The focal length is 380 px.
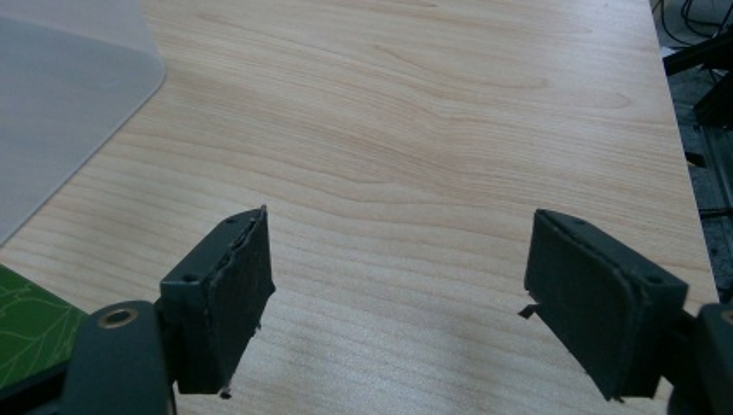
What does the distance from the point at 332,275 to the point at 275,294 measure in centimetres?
2.1

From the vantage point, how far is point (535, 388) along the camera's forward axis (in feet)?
0.383

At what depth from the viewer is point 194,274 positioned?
6.4cm

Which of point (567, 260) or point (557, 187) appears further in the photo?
point (557, 187)

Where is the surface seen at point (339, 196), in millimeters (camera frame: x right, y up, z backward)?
(-11, 4, -158)

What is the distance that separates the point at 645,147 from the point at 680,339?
0.145 metres

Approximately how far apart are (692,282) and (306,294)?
14.1 centimetres

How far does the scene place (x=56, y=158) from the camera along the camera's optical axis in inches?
6.58

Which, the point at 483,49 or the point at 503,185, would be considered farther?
the point at 483,49

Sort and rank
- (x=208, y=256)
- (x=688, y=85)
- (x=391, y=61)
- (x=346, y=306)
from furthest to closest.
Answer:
(x=688, y=85) > (x=391, y=61) > (x=346, y=306) > (x=208, y=256)

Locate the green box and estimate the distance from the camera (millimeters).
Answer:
(26,332), 95 millimeters

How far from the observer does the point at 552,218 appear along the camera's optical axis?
3.53 inches

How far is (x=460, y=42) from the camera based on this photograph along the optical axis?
0.730 feet

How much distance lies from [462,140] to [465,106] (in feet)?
0.081

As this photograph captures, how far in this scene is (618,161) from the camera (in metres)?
0.170

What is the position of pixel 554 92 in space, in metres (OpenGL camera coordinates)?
(0.099, 0.060, -0.197)

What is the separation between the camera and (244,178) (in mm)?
162

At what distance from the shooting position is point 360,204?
155 mm
